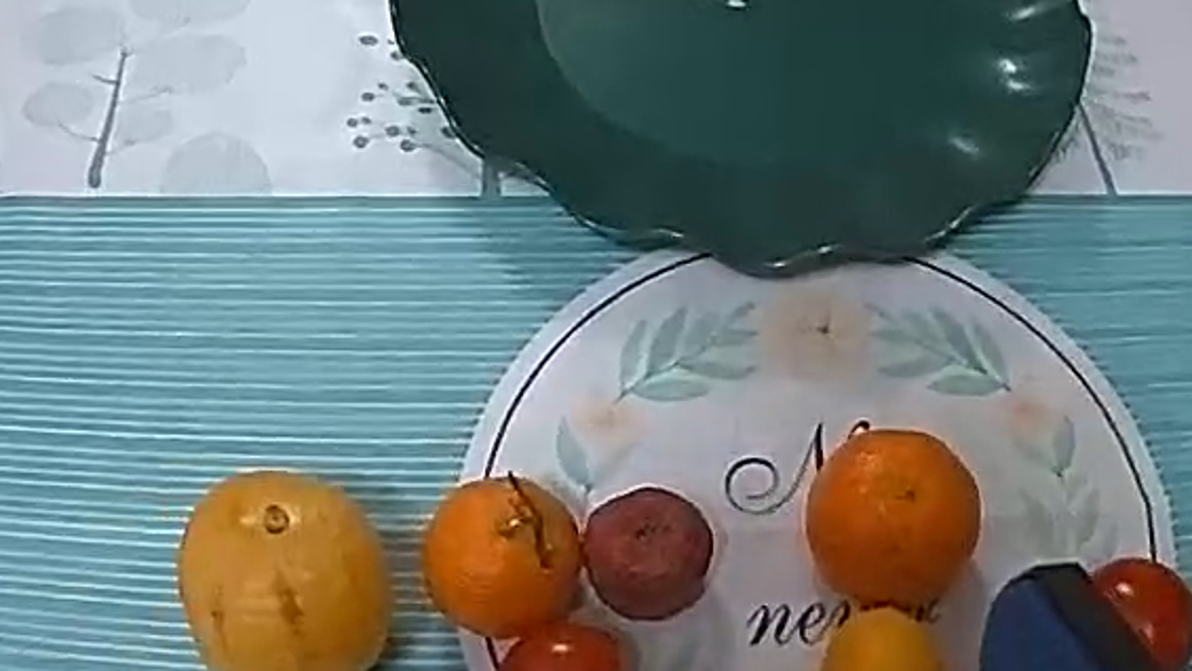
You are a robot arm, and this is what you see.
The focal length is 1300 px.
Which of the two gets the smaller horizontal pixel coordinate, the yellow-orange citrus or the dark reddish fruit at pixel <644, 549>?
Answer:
The yellow-orange citrus.
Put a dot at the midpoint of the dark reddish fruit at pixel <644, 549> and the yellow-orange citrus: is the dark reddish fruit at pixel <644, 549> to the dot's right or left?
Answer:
Right.
